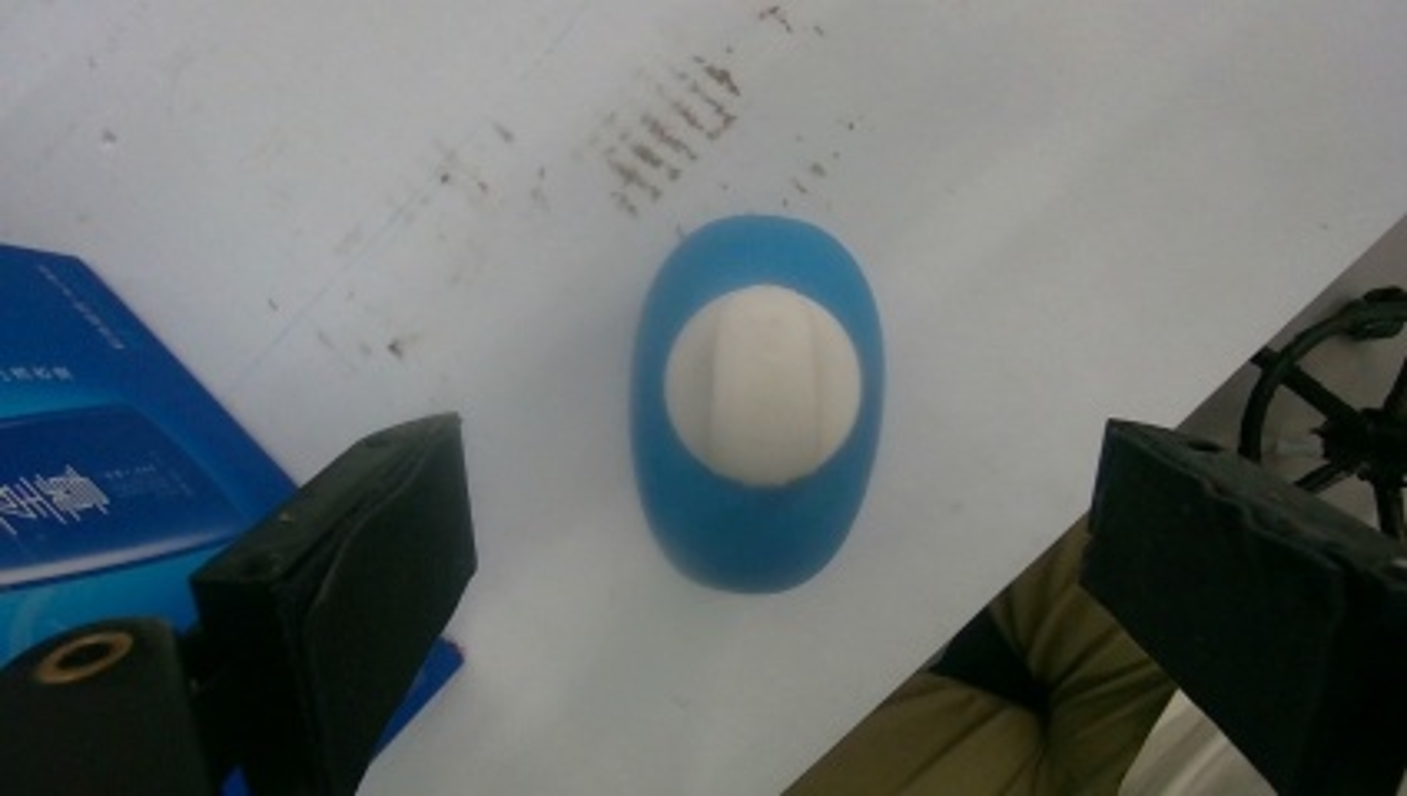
Could you tell me whether the white cap would fit into a gap 1.7 cm wide? (Y/N) N.
